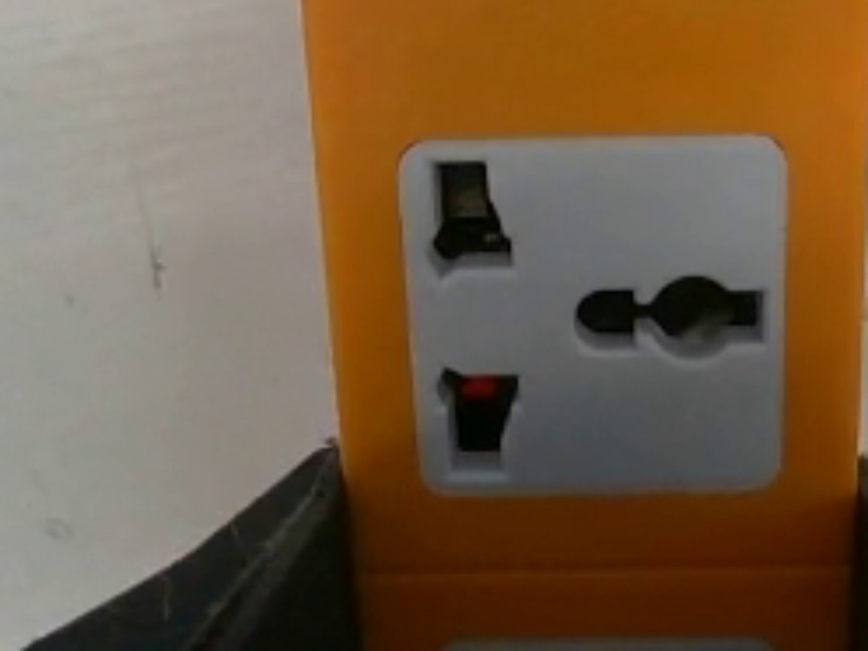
In the real world, how wide is the socket at [596, 281]?

3.3 cm

